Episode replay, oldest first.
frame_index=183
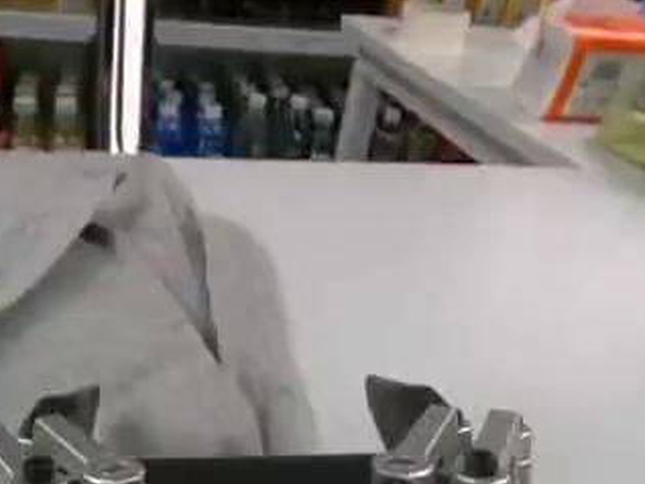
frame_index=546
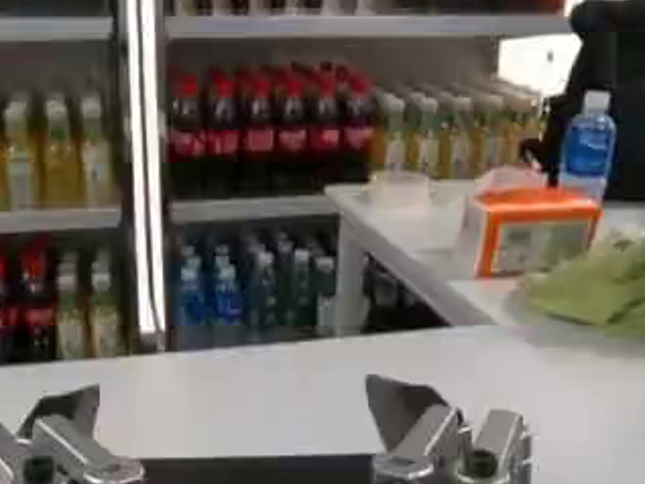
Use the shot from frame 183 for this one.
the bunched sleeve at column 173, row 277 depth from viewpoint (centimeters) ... 32.7
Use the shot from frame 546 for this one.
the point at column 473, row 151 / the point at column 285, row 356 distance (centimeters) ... 100.8
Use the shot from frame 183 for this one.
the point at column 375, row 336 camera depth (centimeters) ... 31.9
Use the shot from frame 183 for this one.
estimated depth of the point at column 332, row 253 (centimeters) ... 38.0
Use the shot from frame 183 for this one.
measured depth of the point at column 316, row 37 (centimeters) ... 119.5
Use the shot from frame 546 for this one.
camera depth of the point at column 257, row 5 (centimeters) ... 132.1
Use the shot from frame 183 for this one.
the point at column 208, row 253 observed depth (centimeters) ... 35.2
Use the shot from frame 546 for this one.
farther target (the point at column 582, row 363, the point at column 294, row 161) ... point at column 294, row 161
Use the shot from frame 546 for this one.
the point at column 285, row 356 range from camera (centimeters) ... 62.9
